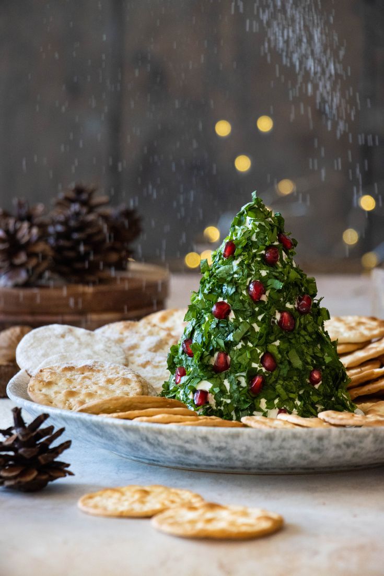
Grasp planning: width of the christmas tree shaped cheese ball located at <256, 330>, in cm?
8.5 cm
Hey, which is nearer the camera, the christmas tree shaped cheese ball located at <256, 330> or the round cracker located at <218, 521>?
The round cracker
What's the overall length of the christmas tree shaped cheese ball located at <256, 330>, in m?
0.122 m
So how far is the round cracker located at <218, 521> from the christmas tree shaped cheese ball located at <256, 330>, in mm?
143 mm
